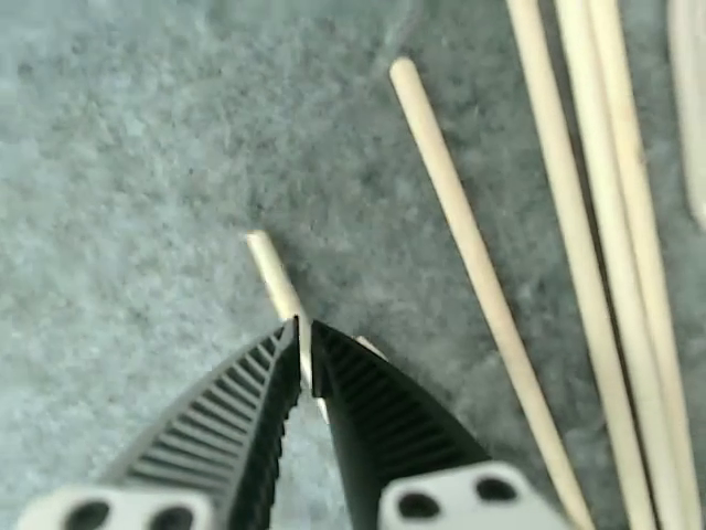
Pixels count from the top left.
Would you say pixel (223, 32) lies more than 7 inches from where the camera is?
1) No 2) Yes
1
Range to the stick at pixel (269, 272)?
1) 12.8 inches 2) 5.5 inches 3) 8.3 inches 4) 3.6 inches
2
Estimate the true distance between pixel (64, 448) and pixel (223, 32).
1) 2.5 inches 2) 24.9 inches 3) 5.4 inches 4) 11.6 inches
3
